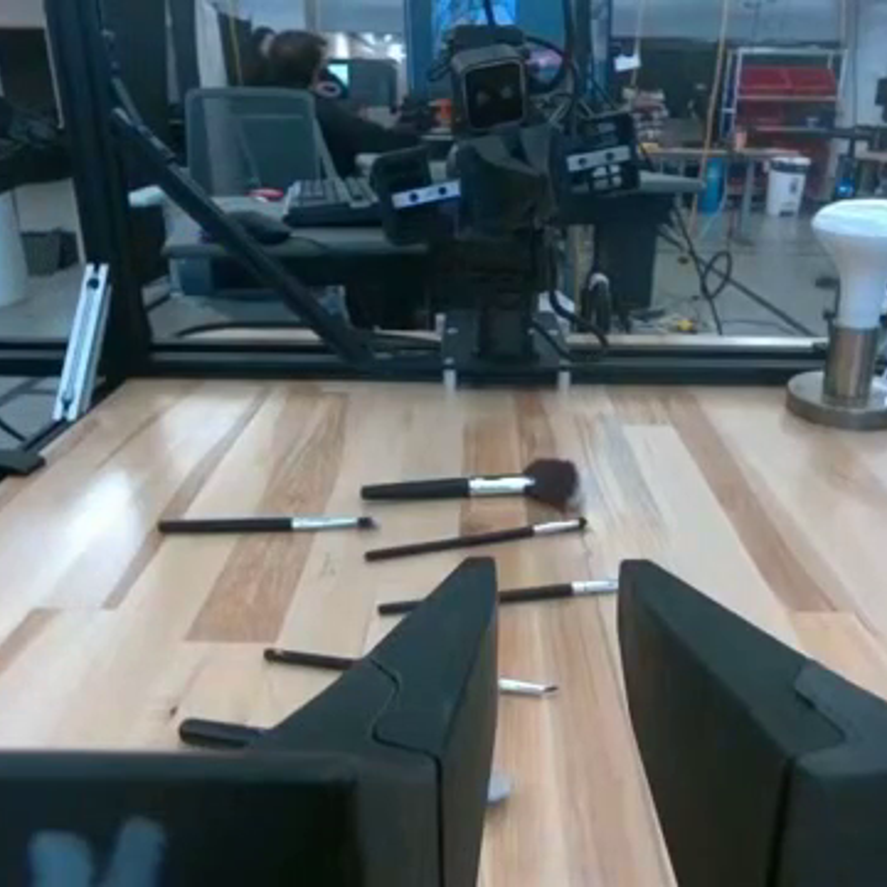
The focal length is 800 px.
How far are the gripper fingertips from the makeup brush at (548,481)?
43.2 cm
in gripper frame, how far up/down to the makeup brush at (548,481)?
down: 15.5 cm
